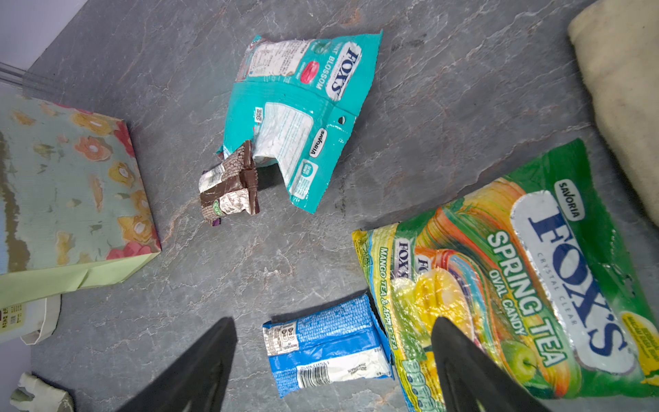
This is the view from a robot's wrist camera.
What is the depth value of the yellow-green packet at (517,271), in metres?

Depth: 0.133 m.

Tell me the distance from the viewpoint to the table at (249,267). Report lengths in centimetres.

Roughly 25.3 cm from the viewpoint.

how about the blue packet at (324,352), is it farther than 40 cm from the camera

Nope

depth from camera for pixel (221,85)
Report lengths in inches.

Around 11.1 in.

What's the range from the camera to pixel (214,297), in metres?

Estimated at 0.273 m.

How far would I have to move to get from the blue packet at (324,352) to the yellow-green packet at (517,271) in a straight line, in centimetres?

roughly 15.3 cm

